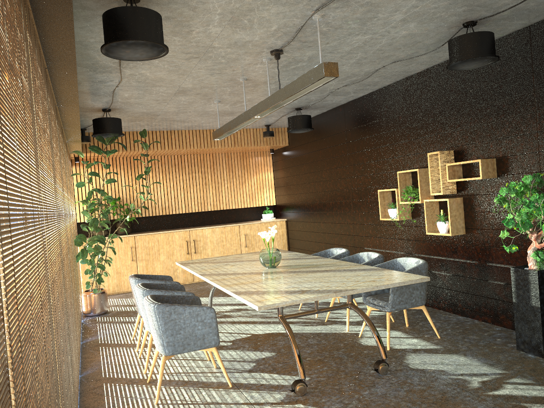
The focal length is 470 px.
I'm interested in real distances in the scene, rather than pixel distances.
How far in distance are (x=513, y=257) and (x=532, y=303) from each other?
91 cm

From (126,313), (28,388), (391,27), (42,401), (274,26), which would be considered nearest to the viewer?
(28,388)

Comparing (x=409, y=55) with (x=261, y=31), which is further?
(x=409, y=55)

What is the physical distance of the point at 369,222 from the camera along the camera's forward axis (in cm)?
840

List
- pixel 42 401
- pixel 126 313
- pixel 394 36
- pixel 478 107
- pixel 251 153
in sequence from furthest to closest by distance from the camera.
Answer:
pixel 251 153
pixel 126 313
pixel 478 107
pixel 394 36
pixel 42 401

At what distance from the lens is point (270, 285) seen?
16.2ft

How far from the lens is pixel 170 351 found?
4.48 metres

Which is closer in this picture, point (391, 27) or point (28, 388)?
point (28, 388)

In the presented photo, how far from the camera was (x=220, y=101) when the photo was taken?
778cm

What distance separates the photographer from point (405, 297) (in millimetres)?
5455

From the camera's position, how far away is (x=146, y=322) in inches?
212

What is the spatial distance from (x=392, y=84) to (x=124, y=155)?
636 cm

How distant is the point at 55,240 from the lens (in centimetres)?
341

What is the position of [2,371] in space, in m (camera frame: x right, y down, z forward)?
(-0.64, 0.40, 1.13)

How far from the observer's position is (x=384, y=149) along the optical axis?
780cm

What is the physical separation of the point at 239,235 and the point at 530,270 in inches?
294

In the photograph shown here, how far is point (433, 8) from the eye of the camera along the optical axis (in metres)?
4.44

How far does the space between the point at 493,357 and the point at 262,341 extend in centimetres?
271

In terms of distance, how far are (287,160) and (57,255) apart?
8535 millimetres

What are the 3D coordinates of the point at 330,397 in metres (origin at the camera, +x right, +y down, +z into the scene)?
(0.53, 1.74, 4.24)

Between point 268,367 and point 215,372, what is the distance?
573mm

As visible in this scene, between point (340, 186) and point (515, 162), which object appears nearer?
point (515, 162)

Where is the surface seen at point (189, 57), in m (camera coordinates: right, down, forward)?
(-0.93, -1.66, 5.33)
